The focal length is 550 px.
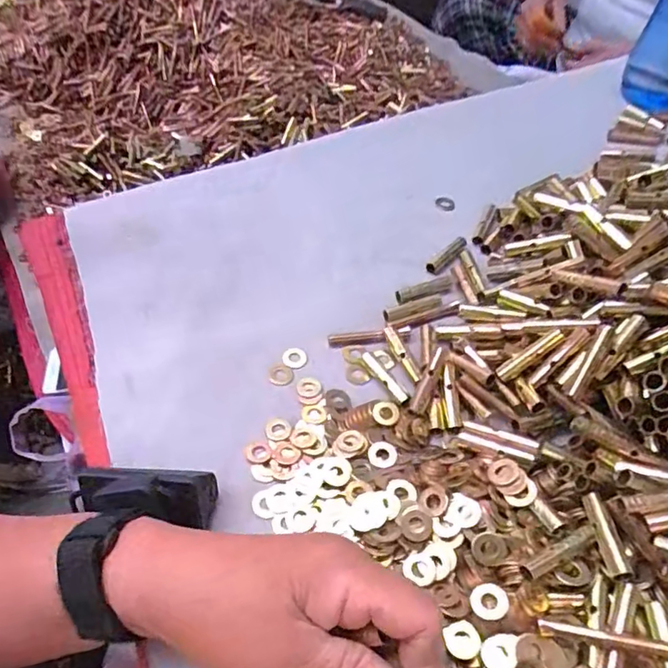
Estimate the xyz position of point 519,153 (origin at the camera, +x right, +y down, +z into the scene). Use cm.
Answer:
(17.0, -16.3, 54.6)

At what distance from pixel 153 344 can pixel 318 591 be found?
22.6cm

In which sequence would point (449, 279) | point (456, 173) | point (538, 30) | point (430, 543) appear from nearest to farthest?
point (430, 543) → point (449, 279) → point (456, 173) → point (538, 30)

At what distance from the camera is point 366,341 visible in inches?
15.15

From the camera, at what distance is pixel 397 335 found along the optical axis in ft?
1.25

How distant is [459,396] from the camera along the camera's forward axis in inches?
13.78

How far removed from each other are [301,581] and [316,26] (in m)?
1.09

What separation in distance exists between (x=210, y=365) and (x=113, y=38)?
859mm

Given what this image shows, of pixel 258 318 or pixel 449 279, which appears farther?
pixel 449 279

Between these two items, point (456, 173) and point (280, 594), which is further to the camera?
point (456, 173)

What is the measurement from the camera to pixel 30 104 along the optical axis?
3.195ft

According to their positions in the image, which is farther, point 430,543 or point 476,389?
point 476,389

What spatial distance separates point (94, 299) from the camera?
40.5 cm

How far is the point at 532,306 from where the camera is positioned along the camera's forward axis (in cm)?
37.8

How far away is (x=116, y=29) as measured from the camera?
987 millimetres

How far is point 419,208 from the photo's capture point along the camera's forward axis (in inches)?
19.30

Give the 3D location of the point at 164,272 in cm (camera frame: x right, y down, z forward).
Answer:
(-12.7, -4.4, 40.9)

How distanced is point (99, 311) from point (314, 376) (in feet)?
0.56

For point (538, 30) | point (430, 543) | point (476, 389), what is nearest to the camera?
point (430, 543)

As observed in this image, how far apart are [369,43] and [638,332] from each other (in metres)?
0.91

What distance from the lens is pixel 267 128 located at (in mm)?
815

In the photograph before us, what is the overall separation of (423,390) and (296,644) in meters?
0.19

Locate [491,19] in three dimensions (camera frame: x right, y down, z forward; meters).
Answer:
(0.336, -0.667, 1.308)
